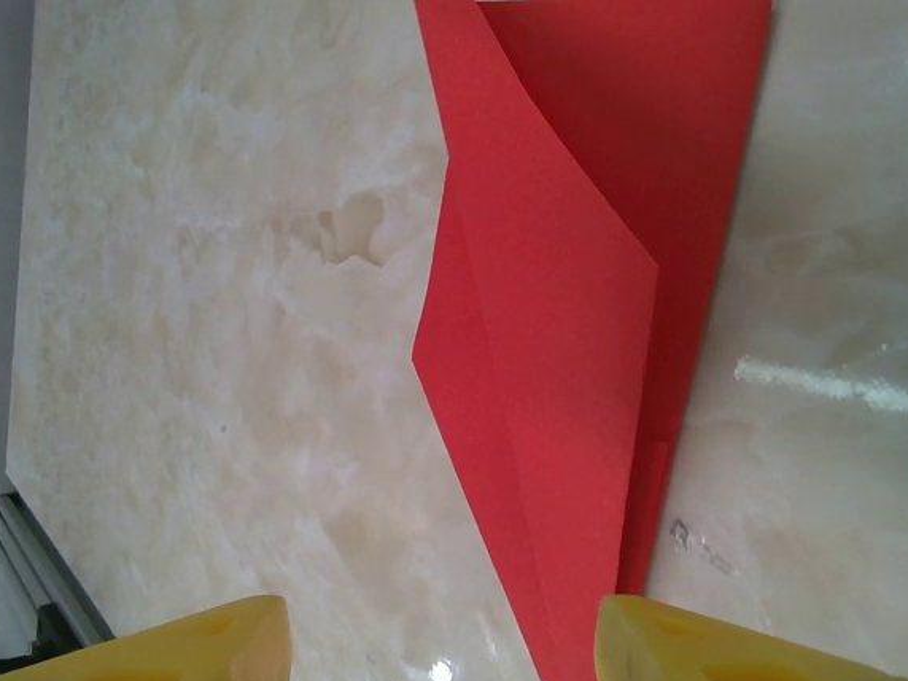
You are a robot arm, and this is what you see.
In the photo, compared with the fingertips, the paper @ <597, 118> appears higher.
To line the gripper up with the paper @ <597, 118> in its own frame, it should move 1.5 in to the right and 2.6 in up.
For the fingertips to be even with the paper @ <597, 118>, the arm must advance 4.0 in.
